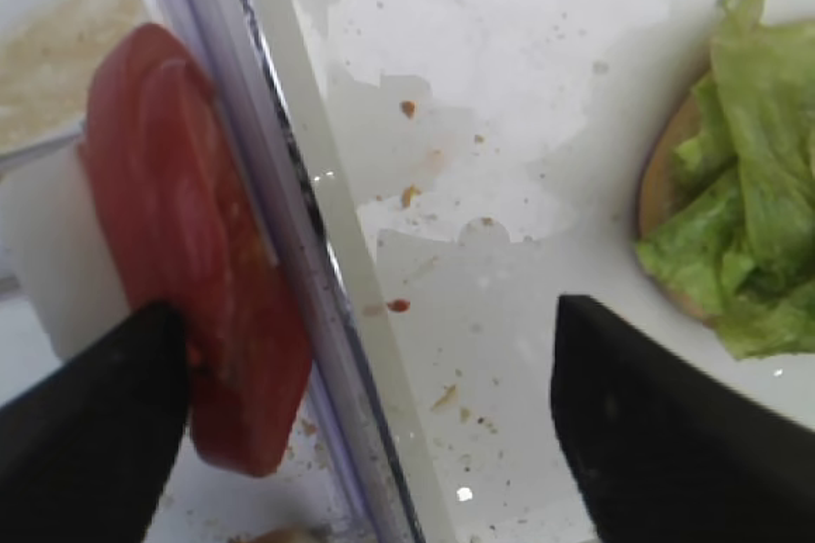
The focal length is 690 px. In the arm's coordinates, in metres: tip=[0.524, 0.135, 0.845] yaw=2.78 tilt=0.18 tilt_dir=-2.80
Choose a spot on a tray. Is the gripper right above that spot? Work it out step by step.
Tray: pixel (506, 94)
Spot straight below the gripper: (335, 235)
Error right in the image ~ 0.045 m
Error up in the image ~ 0.036 m
Image right, in the arm's axes = (cos(yaw), sin(yaw)) = (cos(2.78), sin(2.78)) = (-0.935, 0.354)
Image up, in the arm's axes = (-sin(yaw), cos(yaw)) = (-0.354, -0.935)
Move = error right * image right + error up * image up = 0.045 * (-0.935, 0.354) + 0.036 * (-0.354, -0.935) = (-0.055, -0.018) m
Target = tip + move = (0.524, 0.135) + (-0.055, -0.018) = (0.469, 0.117) m
Length of the move = sqrt((-0.055)**2 + (-0.018)**2) = 0.058 m
Lined up (within 0.02 m)? 0.058 >= 0.02, so no
